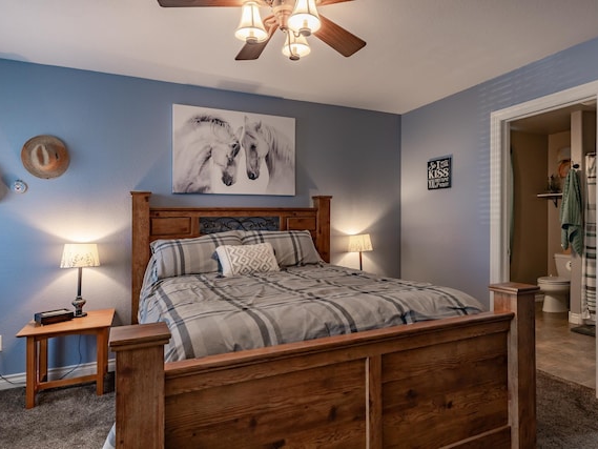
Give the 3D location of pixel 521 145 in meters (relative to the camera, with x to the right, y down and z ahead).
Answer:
(3.14, -1.11, 5.26)

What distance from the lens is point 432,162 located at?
12.9 ft

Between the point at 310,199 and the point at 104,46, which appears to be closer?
the point at 104,46

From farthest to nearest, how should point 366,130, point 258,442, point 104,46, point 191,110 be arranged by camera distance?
1. point 366,130
2. point 191,110
3. point 104,46
4. point 258,442

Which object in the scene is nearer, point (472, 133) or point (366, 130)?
point (472, 133)

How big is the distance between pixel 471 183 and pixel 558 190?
269cm

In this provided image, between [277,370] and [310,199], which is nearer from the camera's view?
[277,370]

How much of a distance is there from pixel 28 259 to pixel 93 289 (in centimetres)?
50

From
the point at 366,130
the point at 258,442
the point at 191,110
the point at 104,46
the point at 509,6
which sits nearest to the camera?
the point at 258,442

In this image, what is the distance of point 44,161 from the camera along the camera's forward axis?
9.55 ft

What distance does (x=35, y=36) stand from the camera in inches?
99.5

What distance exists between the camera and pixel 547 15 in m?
2.22

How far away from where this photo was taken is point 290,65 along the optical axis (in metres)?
2.99

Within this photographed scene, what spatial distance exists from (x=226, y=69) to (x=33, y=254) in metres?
2.06

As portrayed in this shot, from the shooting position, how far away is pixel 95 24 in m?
2.36

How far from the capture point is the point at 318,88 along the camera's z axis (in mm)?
3518

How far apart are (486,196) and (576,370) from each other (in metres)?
1.54

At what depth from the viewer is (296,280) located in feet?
7.98

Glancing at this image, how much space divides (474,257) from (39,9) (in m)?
3.69

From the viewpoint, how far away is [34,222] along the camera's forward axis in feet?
9.60

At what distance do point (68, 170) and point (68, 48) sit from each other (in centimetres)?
89

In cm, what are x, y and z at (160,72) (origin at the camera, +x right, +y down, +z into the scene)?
(-112, -124, 311)

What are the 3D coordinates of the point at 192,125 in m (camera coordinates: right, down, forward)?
(-0.94, -0.87, 3.38)
